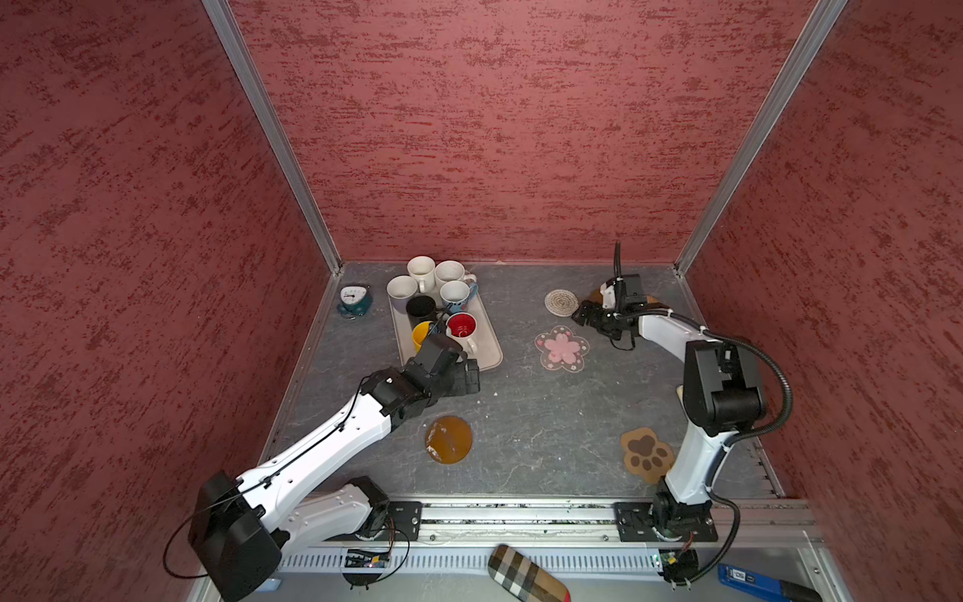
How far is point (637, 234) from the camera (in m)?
1.172
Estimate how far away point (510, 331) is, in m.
1.070
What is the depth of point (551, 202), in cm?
107.6
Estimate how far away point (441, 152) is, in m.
0.954
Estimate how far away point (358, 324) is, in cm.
108.6
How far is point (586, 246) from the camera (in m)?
1.209
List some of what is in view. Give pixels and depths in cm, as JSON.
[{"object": "pink flower coaster", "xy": [560, 348], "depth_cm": 103.1}, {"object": "white mug", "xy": [447, 271], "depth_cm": 113.2}, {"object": "white mug", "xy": [422, 268], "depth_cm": 112.4}, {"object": "white mug", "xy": [400, 288], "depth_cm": 107.8}]
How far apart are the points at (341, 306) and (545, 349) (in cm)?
61.7
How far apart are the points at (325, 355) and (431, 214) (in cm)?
51.5
